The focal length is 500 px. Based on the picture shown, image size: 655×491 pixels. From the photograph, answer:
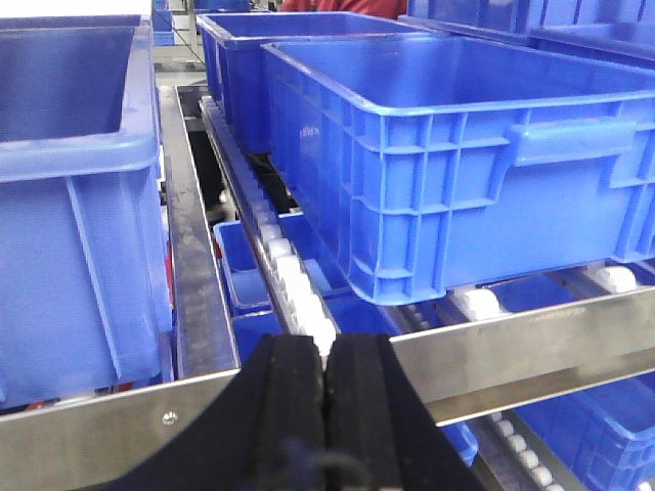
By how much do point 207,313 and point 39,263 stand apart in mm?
131

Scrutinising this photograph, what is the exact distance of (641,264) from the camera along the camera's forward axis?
0.517 m

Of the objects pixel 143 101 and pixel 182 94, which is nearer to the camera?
pixel 143 101

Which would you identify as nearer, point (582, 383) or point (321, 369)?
point (321, 369)

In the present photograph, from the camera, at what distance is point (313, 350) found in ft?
0.348

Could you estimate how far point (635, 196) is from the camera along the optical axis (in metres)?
0.448

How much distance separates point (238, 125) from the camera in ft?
2.478

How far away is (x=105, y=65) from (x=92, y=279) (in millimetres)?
458

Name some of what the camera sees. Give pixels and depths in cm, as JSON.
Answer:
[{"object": "big blue bin", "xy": [461, 165], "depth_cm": 38.3}]

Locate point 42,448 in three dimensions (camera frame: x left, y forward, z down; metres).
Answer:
(0.154, 0.293, 0.131)

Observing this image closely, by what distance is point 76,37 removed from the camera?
2.108ft

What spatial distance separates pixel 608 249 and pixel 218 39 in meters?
0.575

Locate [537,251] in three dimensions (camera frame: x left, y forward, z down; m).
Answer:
(-0.196, 0.444, 0.028)

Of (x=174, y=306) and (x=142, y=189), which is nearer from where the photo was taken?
(x=142, y=189)

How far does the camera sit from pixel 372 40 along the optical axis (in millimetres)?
722

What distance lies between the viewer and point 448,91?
2.577ft

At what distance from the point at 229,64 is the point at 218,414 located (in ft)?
2.266

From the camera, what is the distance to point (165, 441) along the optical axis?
1.030 feet
